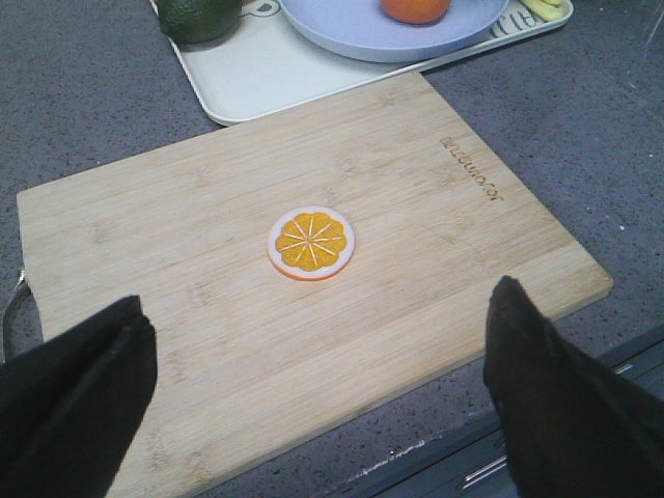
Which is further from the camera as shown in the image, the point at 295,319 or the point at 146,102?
the point at 146,102

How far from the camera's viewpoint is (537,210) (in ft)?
1.133

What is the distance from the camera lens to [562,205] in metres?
0.364

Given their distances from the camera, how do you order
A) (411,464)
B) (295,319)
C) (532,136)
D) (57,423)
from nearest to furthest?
(57,423) < (411,464) < (295,319) < (532,136)

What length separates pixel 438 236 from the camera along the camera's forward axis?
33.7 centimetres

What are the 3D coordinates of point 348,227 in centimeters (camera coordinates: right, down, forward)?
(1.0, 0.1, 33.9)

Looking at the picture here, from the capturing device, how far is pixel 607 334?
11.95 inches

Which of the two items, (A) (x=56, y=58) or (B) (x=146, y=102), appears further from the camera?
(A) (x=56, y=58)

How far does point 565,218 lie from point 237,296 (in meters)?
0.231

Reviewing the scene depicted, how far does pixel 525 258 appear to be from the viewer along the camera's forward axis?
32.4 cm

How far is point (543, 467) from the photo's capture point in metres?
0.085

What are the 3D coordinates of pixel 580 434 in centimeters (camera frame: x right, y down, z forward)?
(3.7, 3.1, 7.6)

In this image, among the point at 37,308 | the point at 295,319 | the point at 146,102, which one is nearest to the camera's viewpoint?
the point at 295,319

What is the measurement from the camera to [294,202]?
1.168ft

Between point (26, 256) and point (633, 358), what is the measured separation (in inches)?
15.41

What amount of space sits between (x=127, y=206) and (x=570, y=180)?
0.320 m

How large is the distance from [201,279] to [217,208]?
0.058 m

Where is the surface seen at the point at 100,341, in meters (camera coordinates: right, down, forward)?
(-0.038, 0.019, 0.083)

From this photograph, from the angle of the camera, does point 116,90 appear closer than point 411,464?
No

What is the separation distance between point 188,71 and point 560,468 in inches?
17.41

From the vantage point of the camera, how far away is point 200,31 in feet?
1.545

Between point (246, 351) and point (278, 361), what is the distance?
2.0 centimetres

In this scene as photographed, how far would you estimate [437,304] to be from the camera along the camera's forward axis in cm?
30.7
